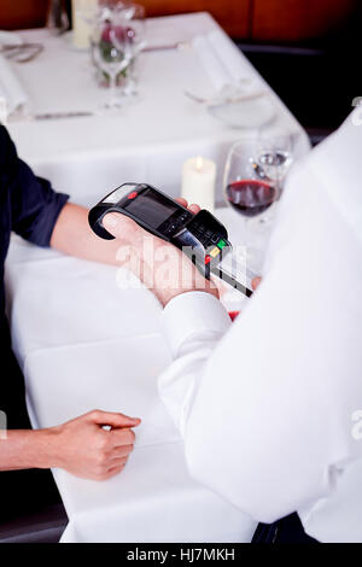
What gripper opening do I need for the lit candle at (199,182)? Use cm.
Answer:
About 5.6 centimetres.
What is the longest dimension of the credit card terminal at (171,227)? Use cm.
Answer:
About 21.9 centimetres.
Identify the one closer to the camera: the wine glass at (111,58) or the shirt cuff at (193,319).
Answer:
The shirt cuff.
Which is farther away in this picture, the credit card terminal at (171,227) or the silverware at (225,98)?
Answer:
The silverware.
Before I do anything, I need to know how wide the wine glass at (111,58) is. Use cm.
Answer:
About 7.5 centimetres.
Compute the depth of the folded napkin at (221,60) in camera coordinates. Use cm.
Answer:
About 230.2 centimetres.
